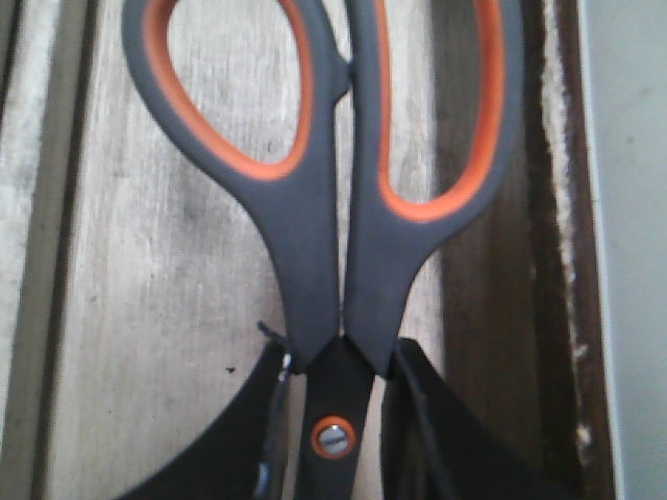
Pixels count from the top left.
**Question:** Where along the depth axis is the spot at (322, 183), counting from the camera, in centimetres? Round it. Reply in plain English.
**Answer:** The spot at (322, 183) lies at roughly 9 cm from the camera.

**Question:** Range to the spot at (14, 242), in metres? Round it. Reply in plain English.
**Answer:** Along the camera's viewing axis, the spot at (14, 242) is 0.12 m out.

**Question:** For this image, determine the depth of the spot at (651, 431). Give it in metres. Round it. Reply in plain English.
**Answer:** The z-distance from the camera to the spot at (651, 431) is 0.10 m.

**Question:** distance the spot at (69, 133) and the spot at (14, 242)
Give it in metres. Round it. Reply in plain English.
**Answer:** distance from the spot at (69, 133) to the spot at (14, 242) is roughly 0.05 m

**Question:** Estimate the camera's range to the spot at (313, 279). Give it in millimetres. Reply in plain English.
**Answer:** The spot at (313, 279) sits 99 mm from the camera.

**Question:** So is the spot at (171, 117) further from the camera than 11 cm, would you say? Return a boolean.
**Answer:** False

